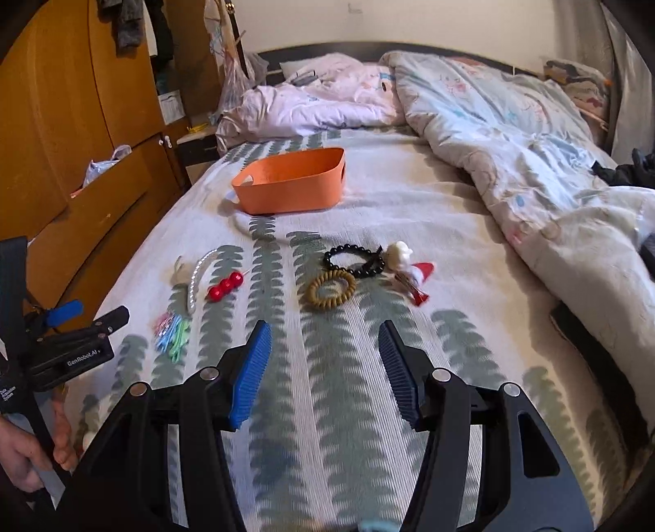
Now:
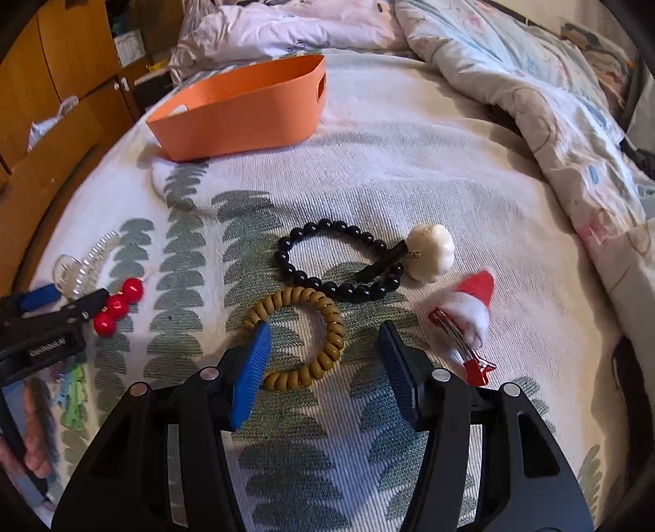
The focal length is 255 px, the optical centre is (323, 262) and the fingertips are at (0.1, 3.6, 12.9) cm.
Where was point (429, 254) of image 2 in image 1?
[395, 253]
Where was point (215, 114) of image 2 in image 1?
[278, 188]
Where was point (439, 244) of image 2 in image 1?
[399, 248]
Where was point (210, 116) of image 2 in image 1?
[274, 189]
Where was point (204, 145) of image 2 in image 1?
[271, 206]
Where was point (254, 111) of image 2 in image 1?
[305, 189]
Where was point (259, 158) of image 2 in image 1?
[308, 215]
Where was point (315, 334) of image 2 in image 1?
[343, 289]
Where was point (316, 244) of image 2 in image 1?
[343, 255]
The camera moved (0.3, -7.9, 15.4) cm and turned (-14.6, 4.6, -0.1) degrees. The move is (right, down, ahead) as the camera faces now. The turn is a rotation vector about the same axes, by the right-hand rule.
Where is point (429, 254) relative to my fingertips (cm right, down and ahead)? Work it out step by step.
Same point in image 1: (395, 253)
Lens distortion: small
Without the rotation = (395, 253) rotated by (14.6, -4.6, 0.1) degrees = (376, 187)
Shift in y = 187 - 254 = -67 px
Pixels from centre = 187 - 262 = -75 px
Depth = (focal length * move down - pixels from centre * move ahead) / shift = (255 * (-7.9) - (-75) * 15.4) / (-67) = (-2014.5 - (-1155)) / (-67) = -859.5 / (-67) = 12.8 cm
Right of the camera ~ 5.6 cm
Down from the camera ~ -0.4 cm
From the fingertips = (right, down, depth) - fingertips = (5.6, -0.4, 12.8) - (0.1, 3.6, 12.9) = (5.5, -4.0, -0.1) cm
Would the fingertips close on that exact spot? no
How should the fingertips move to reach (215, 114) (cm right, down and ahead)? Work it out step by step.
Same point in image 1: (278, 188)
Lens distortion: too large to triangulate
Depth by eye ~ 18.1 cm
Right of the camera ~ -9.5 cm
Down from the camera ~ -13.0 cm
From the fingertips = (right, down, depth) - fingertips = (-9.5, -13.0, 18.1) - (0.1, 3.6, 12.9) = (-9.6, -16.6, 5.2) cm
Would the fingertips close on that exact spot? no
